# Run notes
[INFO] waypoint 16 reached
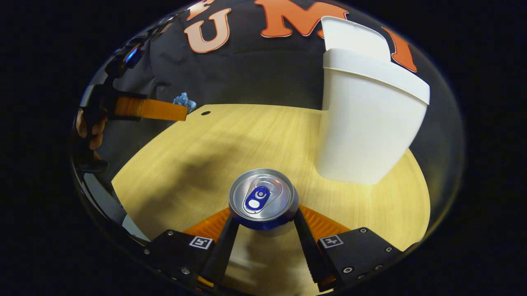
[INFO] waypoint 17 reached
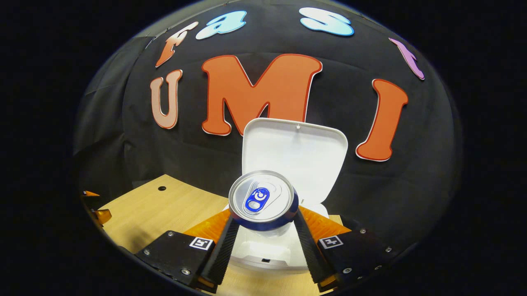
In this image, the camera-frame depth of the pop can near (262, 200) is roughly ten centimetres.
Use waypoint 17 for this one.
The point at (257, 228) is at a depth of nine centimetres.
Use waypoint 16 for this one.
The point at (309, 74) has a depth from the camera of forty-three centimetres.
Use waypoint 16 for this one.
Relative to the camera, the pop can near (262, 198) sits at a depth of ten centimetres.
